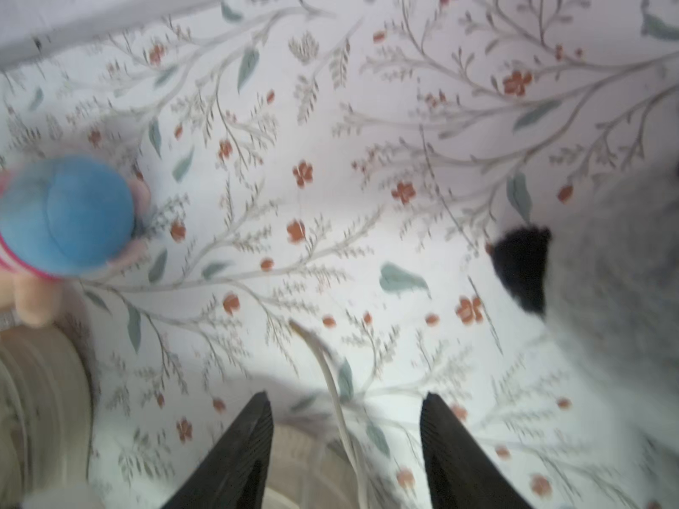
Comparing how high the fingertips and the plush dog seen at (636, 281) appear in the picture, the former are lower.
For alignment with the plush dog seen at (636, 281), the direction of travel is right.
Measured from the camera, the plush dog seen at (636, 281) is 4 inches away.
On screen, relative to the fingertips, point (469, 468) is lower.
